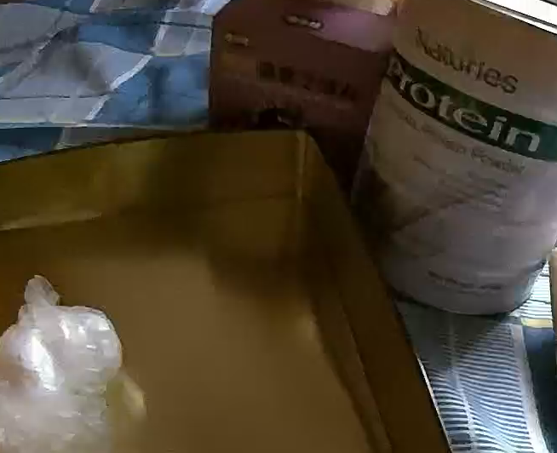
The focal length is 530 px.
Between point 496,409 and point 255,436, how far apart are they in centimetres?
11.5

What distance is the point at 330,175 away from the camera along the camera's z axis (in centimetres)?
26.9

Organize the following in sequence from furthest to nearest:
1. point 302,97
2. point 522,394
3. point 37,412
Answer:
point 302,97, point 522,394, point 37,412

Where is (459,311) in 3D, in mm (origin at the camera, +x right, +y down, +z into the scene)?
(98, 45, 271)

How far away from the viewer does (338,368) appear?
0.780 feet

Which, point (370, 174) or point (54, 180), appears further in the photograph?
point (54, 180)

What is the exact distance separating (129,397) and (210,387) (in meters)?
0.038

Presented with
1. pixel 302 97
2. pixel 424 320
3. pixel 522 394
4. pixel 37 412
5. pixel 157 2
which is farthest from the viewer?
pixel 157 2

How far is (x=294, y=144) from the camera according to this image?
0.310 m

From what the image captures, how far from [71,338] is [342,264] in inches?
5.19

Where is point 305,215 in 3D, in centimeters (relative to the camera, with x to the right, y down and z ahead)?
(1.6, -0.7, 31.6)

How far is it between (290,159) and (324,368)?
0.434 ft

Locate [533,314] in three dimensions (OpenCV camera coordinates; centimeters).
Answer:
(14.8, 4.8, 27.6)

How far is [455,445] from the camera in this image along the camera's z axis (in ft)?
0.651

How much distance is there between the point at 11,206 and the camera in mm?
307

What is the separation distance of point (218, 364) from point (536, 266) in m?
0.176

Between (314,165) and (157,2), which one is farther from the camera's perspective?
(157,2)

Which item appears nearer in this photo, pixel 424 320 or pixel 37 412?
pixel 37 412

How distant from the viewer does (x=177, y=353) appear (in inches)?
9.59

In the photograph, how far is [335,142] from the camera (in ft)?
0.995

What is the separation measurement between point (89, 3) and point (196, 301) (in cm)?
60.0

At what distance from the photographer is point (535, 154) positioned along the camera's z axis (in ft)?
0.682

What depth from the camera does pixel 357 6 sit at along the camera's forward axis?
11.72 inches
